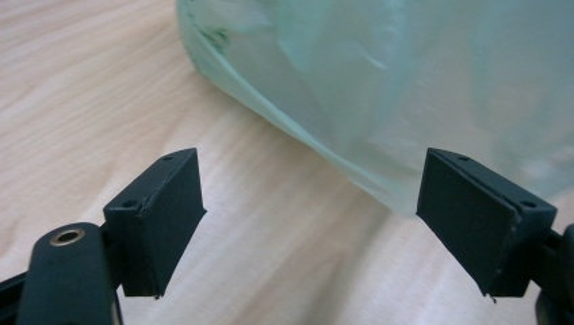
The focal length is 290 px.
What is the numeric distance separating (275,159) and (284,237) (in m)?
0.049

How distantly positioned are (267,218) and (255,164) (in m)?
0.035

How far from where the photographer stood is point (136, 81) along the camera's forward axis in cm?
21.0

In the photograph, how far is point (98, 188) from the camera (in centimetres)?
15.9

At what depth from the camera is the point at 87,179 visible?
16.2cm

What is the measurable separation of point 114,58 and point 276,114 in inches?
5.91

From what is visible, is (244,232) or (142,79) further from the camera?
(142,79)

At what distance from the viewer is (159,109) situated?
196mm

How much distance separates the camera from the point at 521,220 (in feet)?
0.217

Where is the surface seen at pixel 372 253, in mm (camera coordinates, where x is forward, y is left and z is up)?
(145, -43, -46)

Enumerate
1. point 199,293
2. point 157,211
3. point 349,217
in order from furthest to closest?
point 349,217 > point 199,293 > point 157,211

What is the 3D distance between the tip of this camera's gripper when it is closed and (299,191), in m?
0.053

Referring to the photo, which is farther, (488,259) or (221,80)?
(221,80)

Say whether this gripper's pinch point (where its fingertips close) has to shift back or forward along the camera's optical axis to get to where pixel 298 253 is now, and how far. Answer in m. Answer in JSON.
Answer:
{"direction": "forward", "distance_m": 0.032}

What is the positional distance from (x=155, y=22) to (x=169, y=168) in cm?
22.4

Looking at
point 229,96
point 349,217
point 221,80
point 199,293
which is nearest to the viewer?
point 199,293

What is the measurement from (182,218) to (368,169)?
106 mm

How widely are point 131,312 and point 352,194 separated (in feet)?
0.396

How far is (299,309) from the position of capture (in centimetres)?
13.0

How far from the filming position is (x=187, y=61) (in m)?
0.226

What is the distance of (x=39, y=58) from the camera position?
0.220 metres

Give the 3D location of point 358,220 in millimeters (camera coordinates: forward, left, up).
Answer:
(156, -38, -31)

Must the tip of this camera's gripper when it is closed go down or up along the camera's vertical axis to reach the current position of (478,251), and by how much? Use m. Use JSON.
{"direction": "down", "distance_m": 0.017}

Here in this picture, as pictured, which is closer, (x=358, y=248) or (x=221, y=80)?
(x=358, y=248)

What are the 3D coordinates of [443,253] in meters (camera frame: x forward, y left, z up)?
(0.147, -0.079, -0.046)

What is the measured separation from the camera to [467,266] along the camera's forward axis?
0.267 feet

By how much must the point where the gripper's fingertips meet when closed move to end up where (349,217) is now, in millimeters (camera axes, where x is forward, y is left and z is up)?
(44, -24, -23)
